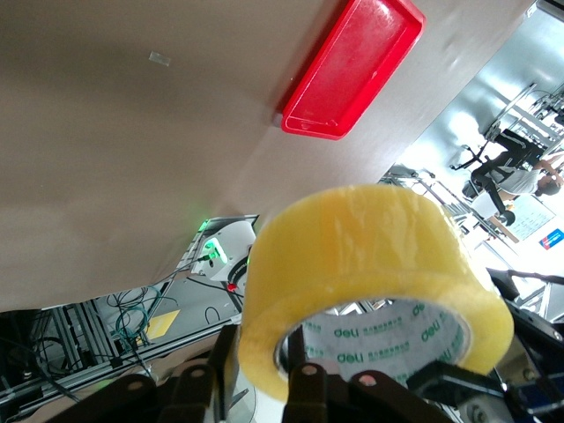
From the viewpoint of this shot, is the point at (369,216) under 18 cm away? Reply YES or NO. YES
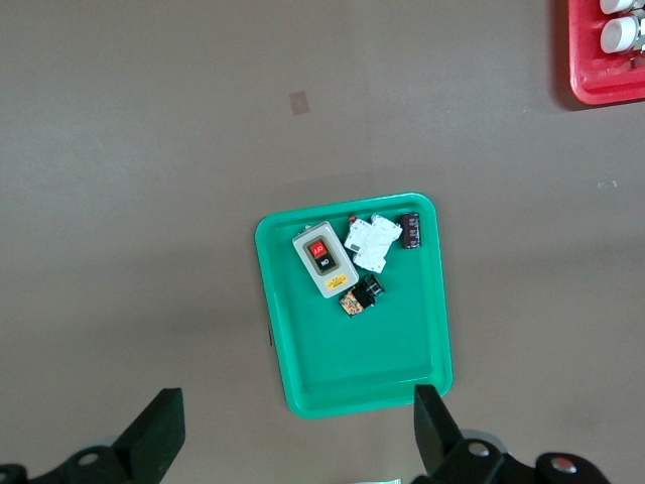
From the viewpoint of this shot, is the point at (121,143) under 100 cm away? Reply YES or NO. YES
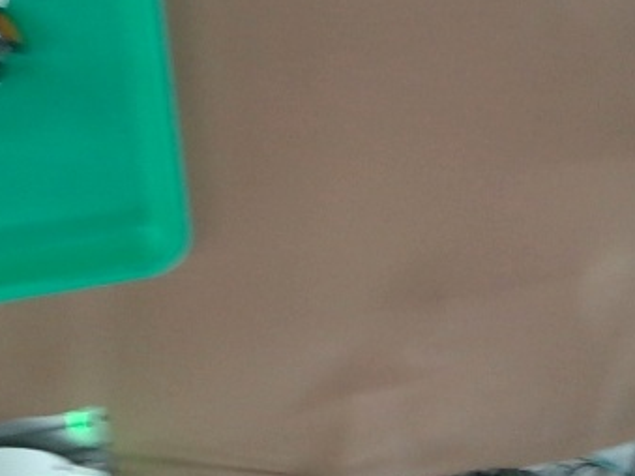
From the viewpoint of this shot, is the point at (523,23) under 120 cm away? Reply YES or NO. YES
